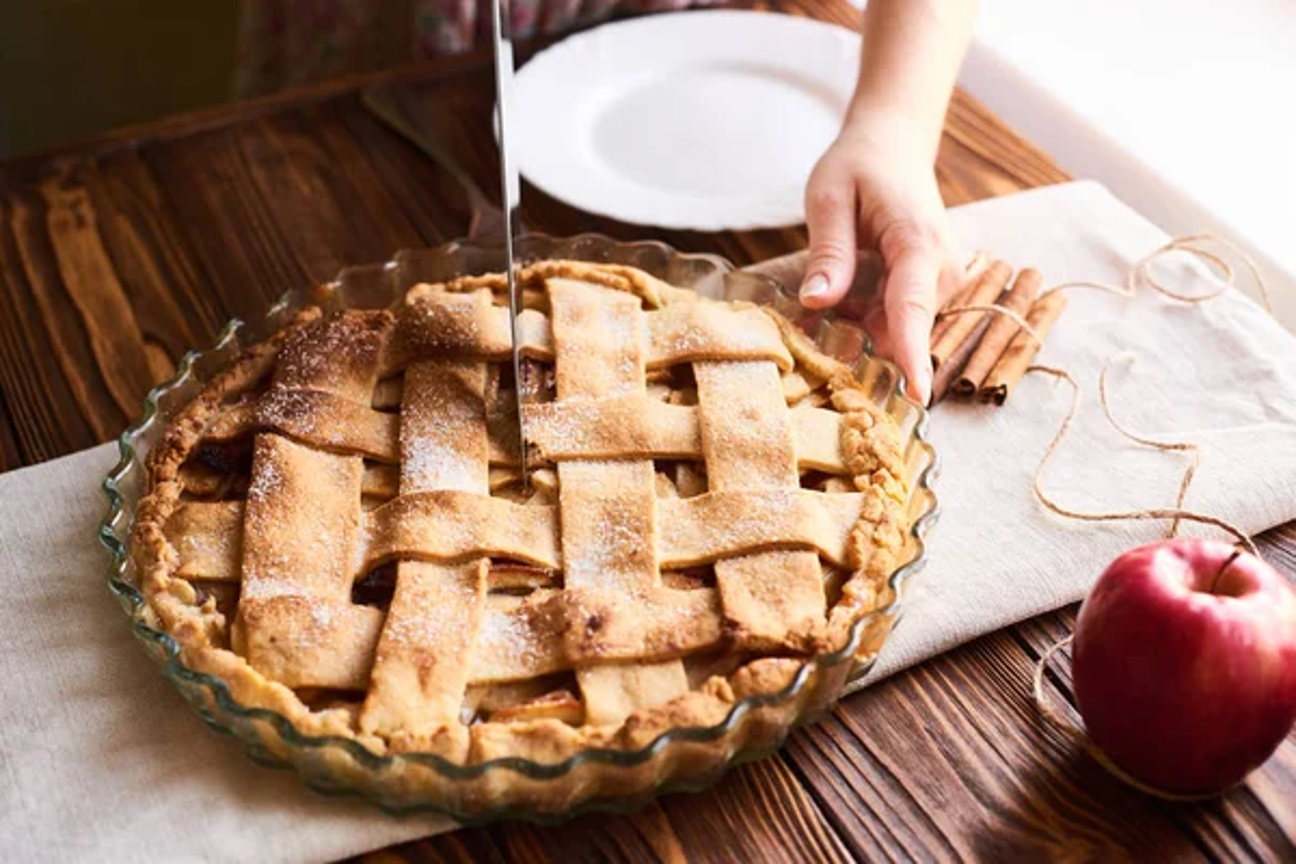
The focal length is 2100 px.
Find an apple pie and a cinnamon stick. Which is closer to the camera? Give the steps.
Apple pie: at (495, 567), depth ≈ 74.6 cm
Cinnamon stick: at (999, 333), depth ≈ 86.4 cm
Comparison: 74.6 < 86.4
Closer: apple pie
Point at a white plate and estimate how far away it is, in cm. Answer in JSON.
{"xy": [683, 115], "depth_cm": 100.0}
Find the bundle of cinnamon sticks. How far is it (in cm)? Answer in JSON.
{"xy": [990, 333], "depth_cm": 86.6}
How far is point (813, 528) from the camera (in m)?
0.745
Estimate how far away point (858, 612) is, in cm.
72.2
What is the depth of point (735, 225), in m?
0.915
